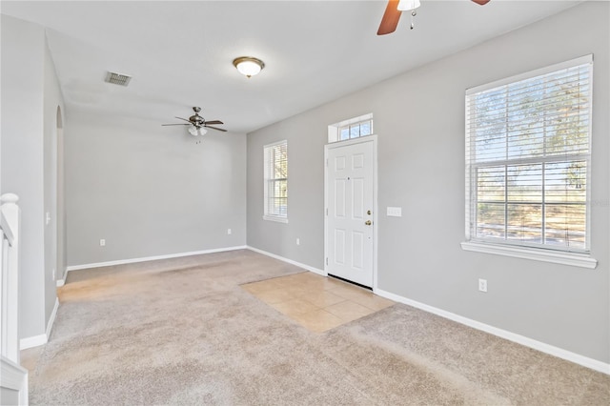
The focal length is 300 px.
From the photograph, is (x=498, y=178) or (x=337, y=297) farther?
(x=337, y=297)

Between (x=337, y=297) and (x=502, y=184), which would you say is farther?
(x=337, y=297)

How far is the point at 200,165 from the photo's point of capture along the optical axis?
638 cm

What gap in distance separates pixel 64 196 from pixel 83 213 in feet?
1.44

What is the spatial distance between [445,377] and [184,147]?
584cm

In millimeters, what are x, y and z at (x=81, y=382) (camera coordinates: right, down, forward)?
(-1544, 1241, 2059)

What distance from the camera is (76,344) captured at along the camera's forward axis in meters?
2.59

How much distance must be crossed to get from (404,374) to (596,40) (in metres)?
2.85

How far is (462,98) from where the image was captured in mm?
2996

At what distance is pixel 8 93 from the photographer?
2.46 metres

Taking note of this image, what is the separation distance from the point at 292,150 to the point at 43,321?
409 cm

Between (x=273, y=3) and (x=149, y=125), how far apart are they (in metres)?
4.39

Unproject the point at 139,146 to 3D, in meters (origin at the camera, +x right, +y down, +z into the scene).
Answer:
(-3.13, -1.07, 5.64)

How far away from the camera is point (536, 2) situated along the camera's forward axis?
2.27 meters

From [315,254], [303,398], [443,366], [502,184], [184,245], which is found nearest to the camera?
[303,398]

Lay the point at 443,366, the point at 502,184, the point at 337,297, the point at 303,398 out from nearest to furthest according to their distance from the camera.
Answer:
the point at 303,398 → the point at 443,366 → the point at 502,184 → the point at 337,297

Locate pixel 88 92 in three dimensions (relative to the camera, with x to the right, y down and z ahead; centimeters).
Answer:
(-302, -153, 415)

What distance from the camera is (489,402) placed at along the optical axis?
6.15 ft

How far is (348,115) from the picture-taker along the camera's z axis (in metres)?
4.31

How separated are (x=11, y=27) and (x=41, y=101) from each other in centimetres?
62

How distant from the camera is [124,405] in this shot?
184 cm

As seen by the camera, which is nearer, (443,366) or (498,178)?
(443,366)

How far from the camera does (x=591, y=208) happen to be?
225 cm
